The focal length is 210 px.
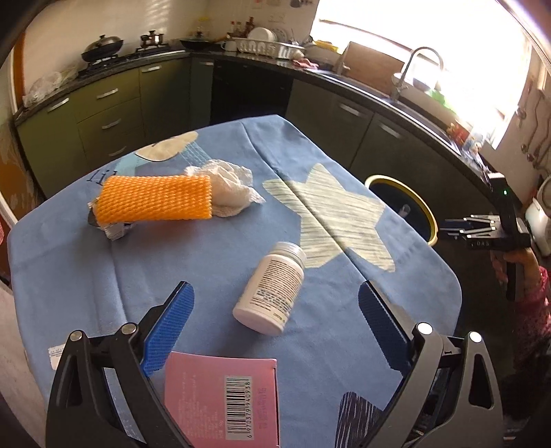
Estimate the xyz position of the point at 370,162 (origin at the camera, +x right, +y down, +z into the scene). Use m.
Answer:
(0.420, -0.282, 0.823)

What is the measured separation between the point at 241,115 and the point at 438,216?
1173 mm

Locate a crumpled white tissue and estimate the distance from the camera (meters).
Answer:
[227, 187], 0.260 meters

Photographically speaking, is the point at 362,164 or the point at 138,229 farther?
the point at 362,164

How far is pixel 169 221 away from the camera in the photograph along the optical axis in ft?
0.804

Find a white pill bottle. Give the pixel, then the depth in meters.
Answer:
(270,287), 0.171 meters

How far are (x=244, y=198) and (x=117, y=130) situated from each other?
4.485 feet

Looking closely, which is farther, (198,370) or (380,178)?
(380,178)

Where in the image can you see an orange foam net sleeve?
(155, 198)

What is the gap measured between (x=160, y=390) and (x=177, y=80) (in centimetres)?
164.0

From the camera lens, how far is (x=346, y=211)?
1.045 feet

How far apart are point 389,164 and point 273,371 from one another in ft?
2.898

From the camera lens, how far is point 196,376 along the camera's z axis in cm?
10.8

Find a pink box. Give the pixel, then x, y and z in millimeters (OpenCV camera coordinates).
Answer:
(220,399), at (-34, 113, 101)

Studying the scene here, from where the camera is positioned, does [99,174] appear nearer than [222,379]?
No

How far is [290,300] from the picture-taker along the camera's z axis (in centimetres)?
17.3

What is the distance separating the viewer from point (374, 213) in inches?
13.03

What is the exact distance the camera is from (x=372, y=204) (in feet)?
1.127

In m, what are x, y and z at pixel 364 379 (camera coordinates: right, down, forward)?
(0.096, 0.160, 0.165)

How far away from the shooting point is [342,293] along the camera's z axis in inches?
8.98

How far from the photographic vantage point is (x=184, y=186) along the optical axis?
0.734 ft

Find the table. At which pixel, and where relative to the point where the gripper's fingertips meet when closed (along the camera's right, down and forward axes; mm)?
(430, 275), offset (255, 44, 138)
